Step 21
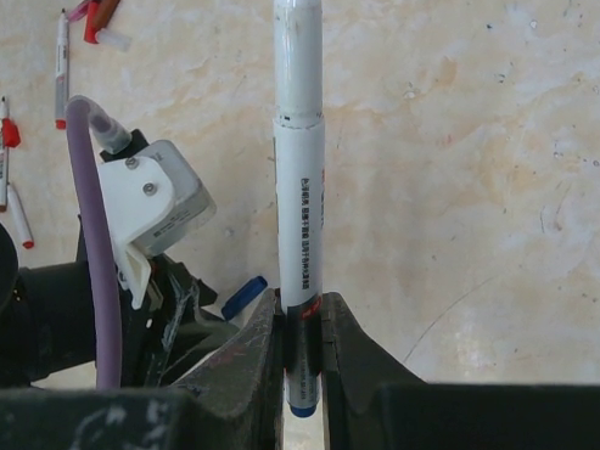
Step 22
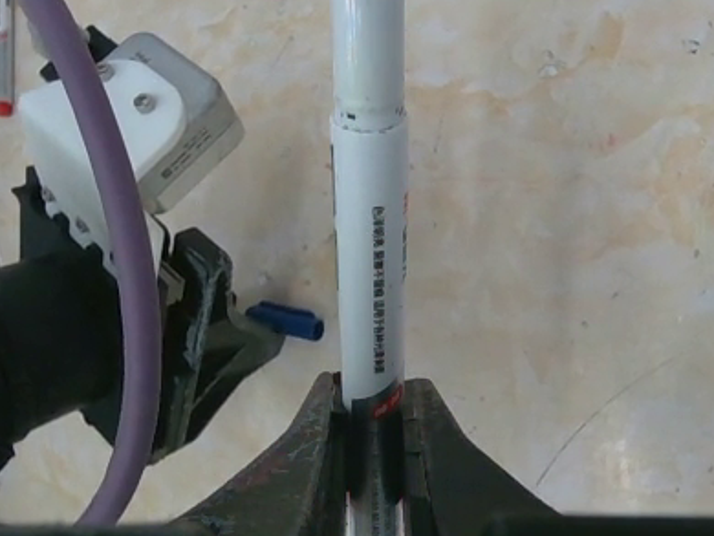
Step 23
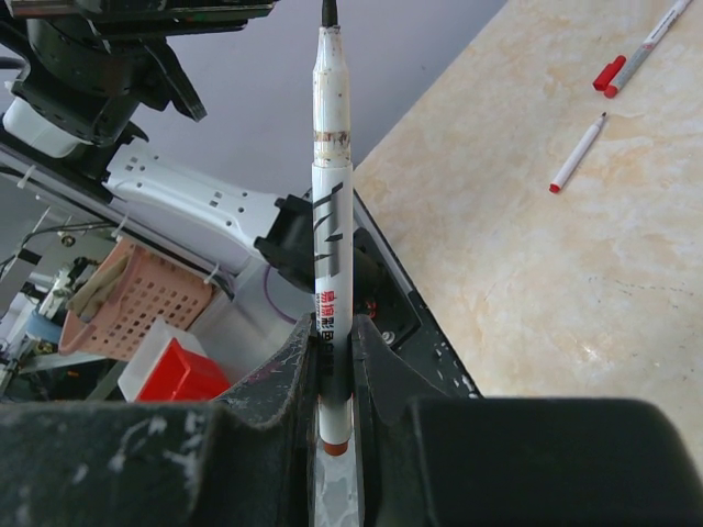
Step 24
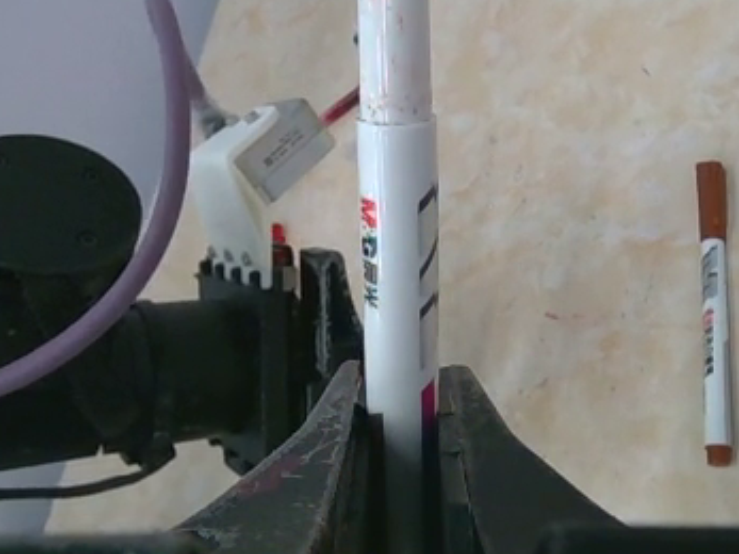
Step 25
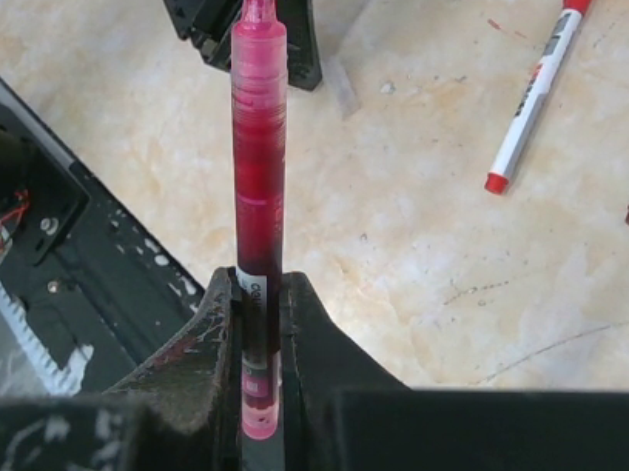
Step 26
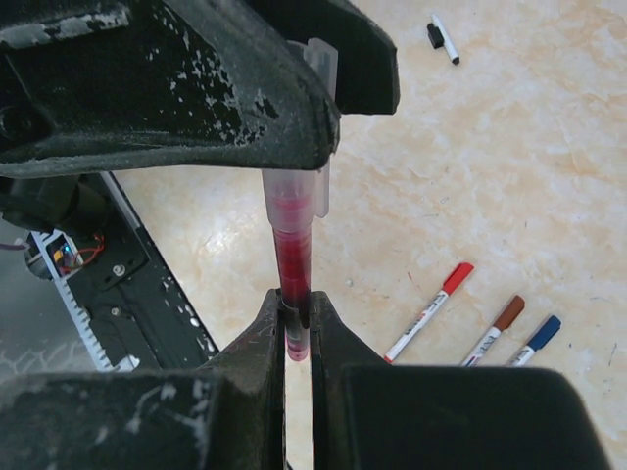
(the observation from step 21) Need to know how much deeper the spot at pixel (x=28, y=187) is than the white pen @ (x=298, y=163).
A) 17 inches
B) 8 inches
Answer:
A
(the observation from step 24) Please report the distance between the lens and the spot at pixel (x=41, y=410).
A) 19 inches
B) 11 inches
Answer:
B
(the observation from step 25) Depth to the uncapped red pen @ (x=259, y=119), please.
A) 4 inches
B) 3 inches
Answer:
A
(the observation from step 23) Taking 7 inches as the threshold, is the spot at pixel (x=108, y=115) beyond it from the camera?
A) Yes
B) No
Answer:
A
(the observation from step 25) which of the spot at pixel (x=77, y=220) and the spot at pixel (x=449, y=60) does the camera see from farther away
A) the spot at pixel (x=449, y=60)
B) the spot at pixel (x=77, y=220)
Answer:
B
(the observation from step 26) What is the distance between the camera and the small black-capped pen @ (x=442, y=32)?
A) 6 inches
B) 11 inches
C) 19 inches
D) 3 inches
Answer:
C
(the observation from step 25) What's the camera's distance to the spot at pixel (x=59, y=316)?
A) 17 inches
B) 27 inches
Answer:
A
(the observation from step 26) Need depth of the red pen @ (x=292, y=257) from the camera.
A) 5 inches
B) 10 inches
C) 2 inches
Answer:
A
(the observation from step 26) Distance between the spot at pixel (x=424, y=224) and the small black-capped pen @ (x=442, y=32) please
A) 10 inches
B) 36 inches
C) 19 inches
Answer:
A
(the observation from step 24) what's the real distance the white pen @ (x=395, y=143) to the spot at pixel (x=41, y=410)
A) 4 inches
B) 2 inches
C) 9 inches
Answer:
C
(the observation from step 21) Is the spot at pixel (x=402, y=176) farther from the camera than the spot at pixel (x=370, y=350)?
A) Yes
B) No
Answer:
A
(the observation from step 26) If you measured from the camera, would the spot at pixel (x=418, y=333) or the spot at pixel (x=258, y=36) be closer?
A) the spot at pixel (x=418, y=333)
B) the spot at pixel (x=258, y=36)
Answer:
B
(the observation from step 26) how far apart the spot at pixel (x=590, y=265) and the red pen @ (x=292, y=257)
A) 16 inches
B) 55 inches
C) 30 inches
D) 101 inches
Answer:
A
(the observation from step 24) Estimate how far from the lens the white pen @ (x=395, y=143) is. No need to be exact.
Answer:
4 inches
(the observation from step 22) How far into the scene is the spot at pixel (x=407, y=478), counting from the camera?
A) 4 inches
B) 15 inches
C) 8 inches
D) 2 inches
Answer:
A
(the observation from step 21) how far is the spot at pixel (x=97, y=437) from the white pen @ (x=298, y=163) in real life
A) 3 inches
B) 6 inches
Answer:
A
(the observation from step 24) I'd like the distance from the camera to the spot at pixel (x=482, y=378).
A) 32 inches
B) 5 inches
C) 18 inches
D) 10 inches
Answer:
C
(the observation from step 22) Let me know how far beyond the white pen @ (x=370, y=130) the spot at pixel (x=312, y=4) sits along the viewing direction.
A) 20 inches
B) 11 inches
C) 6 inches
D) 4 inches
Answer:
B
